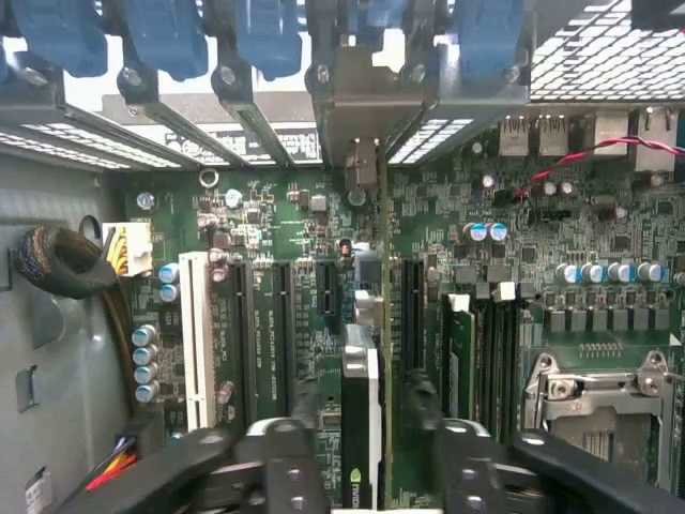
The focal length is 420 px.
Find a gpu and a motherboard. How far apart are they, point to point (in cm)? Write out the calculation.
Gpu: pixel (363, 428), depth ≈ 13.4 cm
Motherboard: pixel (278, 213), depth ≈ 20.0 cm
Gap across the image ≈ 8.5 cm
Depth gap = 20.0 - 13.4 = 6.6 cm
Distance = √(gap across the image² + depth gap²) = √(8.5² + 6.6²) = 10.8 cm
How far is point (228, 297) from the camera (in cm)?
20.2
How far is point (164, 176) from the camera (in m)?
0.197
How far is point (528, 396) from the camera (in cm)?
20.7
